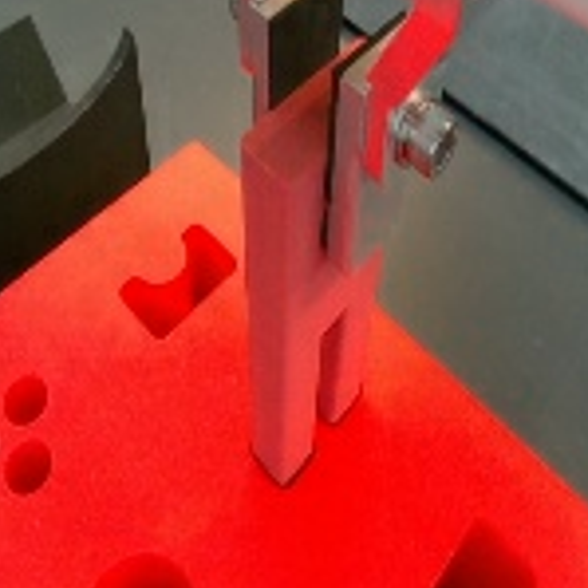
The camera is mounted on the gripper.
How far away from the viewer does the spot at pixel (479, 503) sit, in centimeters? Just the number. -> 20.0
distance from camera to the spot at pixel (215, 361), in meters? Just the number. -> 0.222
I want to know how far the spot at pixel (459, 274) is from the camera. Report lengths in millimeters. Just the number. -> 317
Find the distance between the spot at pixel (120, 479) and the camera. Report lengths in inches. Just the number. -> 7.7
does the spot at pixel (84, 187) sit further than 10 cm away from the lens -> yes
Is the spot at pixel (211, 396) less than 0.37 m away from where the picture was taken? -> yes
